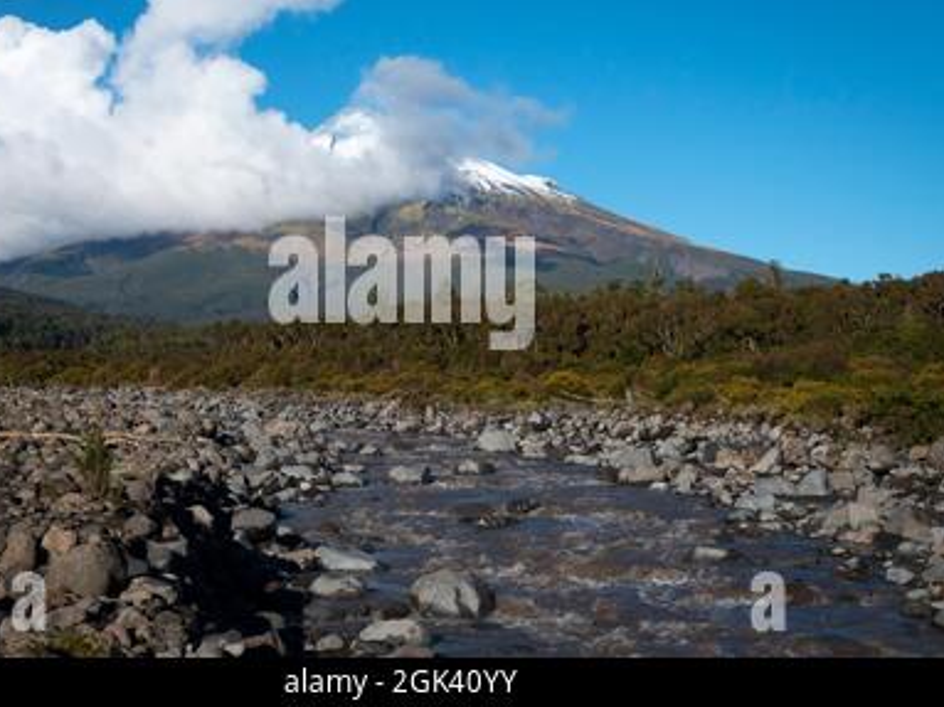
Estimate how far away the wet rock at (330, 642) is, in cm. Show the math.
Edges: (313, 644), (348, 643)
Real size ≈ 39.9 cm
Size in the image = √((348 − 313)² + (644 − 643)²) = 35 px
Focal length ≈ 1100 px
Distance from the camera = focal length × real size / size in the image = 1100 × 39.9 / 35 = 1254.0 cm
